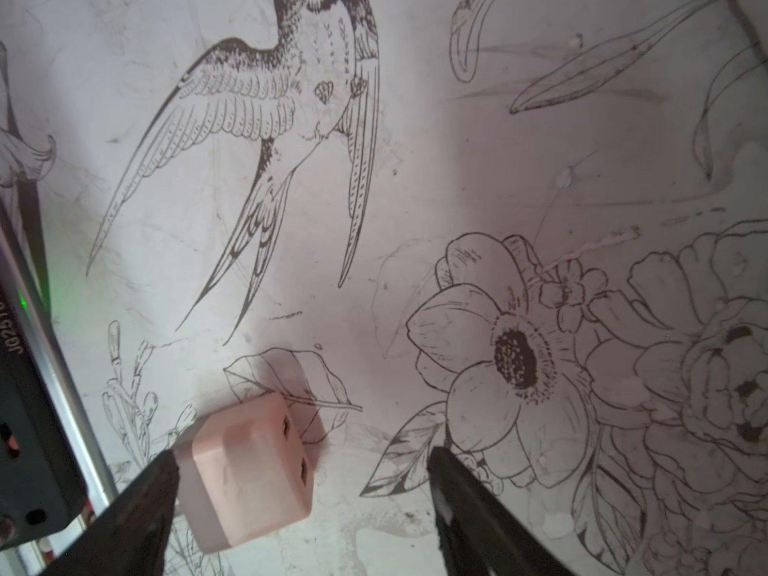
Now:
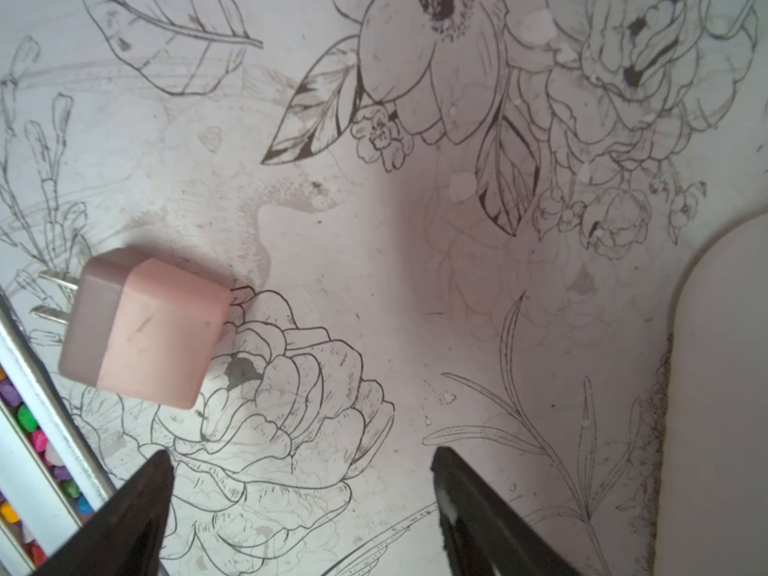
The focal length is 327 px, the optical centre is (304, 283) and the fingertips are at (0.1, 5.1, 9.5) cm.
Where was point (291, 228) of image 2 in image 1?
[386, 549]
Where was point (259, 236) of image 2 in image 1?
[357, 553]
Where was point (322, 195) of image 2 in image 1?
[414, 524]
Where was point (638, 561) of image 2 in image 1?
out of view
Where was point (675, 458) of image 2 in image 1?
out of view
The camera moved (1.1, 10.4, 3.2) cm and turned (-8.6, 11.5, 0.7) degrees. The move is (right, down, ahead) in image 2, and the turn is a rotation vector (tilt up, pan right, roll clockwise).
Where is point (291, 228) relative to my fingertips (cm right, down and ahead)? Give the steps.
In image 1: (386, 549)
Lens distortion: small, but non-square pixels can throw off triangulation
Estimated depth ≈ 12.7 cm
Right of the camera = (x − centre x) × depth / focal length = (291 − 304) × 12.7 / 327 = -0.5 cm
Down from the camera = (y − centre y) × depth / focal length = (228 − 283) × 12.7 / 327 = -2.1 cm
Offset = (right, down, depth) − fingertips = (-0.5, -2.1, 12.7) − (0.1, 5.1, 9.5) = (-0.6, -7.2, 3.2) cm
Between the fingers? no
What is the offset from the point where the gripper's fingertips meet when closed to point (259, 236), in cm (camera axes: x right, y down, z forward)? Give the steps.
In image 1: (357, 553)
Lens distortion: small, but non-square pixels can throw off triangulation
Estimated depth ≈ 12.7 cm
Right of the camera = (x − centre x) × depth / focal length = (259 − 304) × 12.7 / 327 = -1.7 cm
Down from the camera = (y − centre y) × depth / focal length = (236 − 283) × 12.7 / 327 = -1.8 cm
Offset = (right, down, depth) − fingertips = (-1.7, -1.8, 12.7) − (0.1, 5.1, 9.5) = (-1.8, -6.9, 3.2) cm
Between the fingers? no
